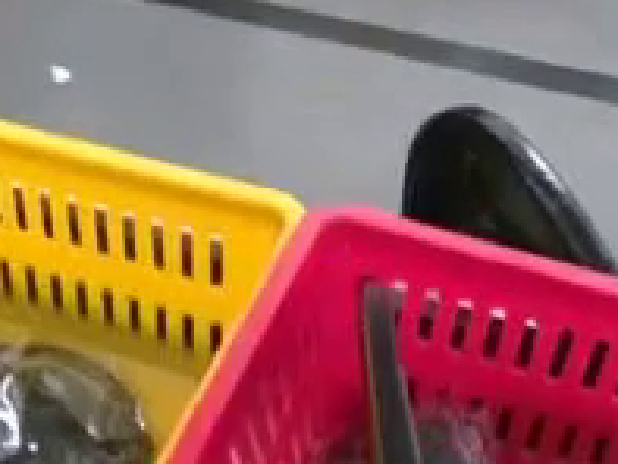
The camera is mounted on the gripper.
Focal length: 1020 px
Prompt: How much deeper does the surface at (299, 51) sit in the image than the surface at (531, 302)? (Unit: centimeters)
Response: ~163.8 cm

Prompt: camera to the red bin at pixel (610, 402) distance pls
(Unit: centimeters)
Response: ~20.4 cm

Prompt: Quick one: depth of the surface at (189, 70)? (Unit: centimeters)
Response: ~179.7 cm

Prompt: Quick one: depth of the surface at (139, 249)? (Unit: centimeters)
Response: ~23.0 cm

